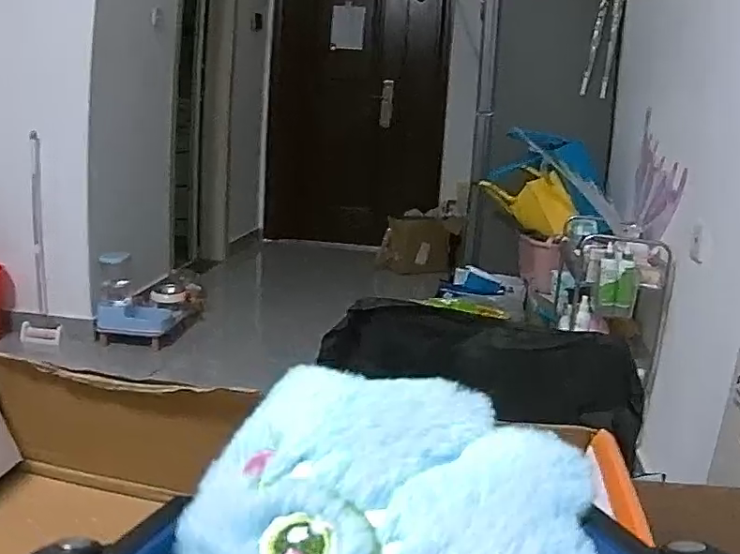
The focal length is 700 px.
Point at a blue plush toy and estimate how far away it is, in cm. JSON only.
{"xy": [386, 534], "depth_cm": 11.2}
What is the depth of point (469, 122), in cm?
436.1
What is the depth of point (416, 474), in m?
0.124
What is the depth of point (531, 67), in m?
2.590
